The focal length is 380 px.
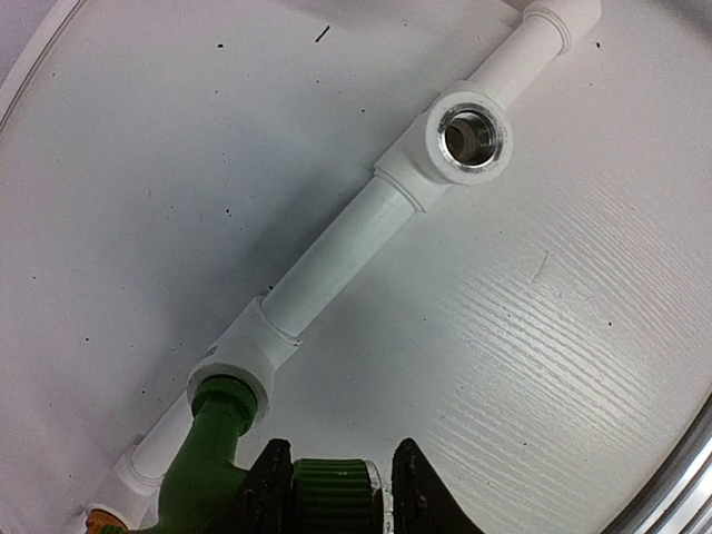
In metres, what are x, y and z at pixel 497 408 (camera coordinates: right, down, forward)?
(0.080, 0.079, 0.179)

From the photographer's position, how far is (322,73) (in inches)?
8.25

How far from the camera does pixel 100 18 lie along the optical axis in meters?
0.27

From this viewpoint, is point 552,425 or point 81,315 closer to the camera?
point 552,425

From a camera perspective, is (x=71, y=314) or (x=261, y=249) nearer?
(x=261, y=249)

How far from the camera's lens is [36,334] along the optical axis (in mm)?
264

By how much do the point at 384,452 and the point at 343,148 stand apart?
0.560 feet

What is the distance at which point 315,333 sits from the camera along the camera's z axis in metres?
0.20

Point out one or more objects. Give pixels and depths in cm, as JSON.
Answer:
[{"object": "white tee socket", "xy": [236, 373], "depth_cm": 15.0}, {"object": "green faucet", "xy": [206, 474], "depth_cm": 9.9}]

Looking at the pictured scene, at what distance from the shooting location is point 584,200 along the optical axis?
17.3 cm

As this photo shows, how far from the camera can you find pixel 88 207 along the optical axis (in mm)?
250

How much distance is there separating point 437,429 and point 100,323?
245mm

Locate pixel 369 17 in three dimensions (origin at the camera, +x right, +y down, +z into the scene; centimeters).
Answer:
(1.5, -15.3, 20.5)

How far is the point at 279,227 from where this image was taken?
211 mm

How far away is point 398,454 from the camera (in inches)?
3.51

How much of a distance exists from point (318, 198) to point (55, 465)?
366 millimetres

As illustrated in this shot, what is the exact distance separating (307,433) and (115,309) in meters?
0.16
